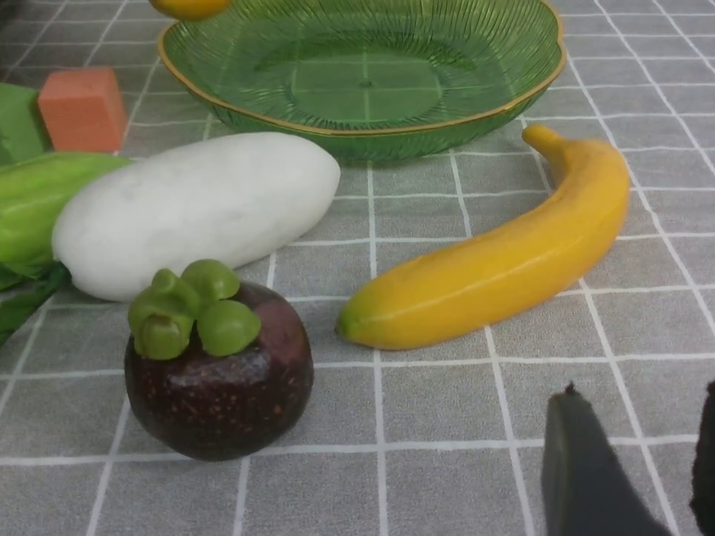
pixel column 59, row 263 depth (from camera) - 11.2 in
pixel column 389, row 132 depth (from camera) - 14.1 in
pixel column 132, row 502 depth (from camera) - 9.4 in
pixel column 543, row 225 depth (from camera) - 11.4 in
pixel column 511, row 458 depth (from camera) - 9.6 in
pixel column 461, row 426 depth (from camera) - 10.1 in
